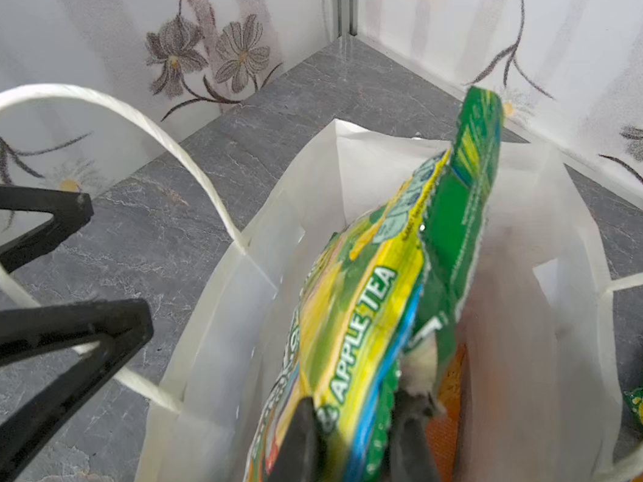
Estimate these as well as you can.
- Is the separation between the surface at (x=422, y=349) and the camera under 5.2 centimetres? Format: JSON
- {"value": false}
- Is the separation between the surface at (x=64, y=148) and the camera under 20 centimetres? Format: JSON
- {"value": false}
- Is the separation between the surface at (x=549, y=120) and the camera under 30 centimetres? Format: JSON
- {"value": false}
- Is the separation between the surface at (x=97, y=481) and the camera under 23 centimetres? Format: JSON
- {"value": false}
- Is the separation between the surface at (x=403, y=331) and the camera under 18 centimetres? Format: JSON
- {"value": true}
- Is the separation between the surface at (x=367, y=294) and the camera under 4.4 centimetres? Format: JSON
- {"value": false}
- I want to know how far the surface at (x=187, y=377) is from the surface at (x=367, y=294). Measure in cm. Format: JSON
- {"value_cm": 10.8}
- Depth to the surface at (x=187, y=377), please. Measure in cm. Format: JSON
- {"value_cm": 17.0}
